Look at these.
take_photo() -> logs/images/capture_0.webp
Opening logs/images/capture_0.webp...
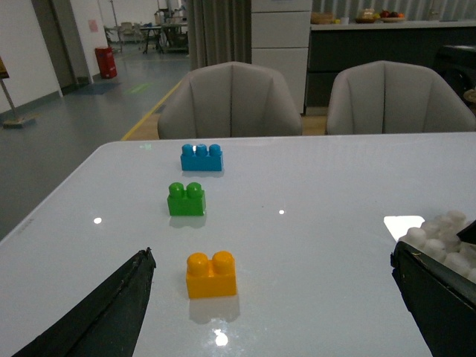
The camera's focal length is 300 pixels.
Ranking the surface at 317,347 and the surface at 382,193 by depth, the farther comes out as the surface at 382,193.
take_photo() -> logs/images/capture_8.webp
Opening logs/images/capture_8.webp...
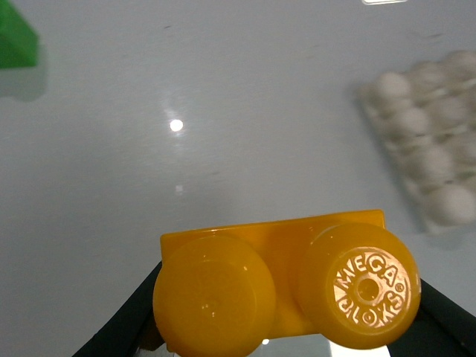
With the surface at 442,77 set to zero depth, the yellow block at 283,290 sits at -0.146m.
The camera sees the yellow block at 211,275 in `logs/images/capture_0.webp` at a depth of 0.373m.
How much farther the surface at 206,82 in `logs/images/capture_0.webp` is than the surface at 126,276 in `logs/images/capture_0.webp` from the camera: 0.879m.
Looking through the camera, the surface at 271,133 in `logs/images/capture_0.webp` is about 0.976m away.
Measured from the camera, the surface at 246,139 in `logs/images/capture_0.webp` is 0.899m away.
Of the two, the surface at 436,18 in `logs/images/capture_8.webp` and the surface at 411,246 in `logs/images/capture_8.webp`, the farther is the surface at 436,18 in `logs/images/capture_8.webp`.
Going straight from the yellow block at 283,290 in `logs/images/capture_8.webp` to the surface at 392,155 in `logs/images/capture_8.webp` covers 0.193m.
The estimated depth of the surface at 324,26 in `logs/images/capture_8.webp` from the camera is 0.267m.
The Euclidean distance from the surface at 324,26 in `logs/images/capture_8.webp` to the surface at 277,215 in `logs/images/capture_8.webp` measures 0.180m.
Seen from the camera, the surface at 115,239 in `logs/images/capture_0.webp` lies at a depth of 0.504m.
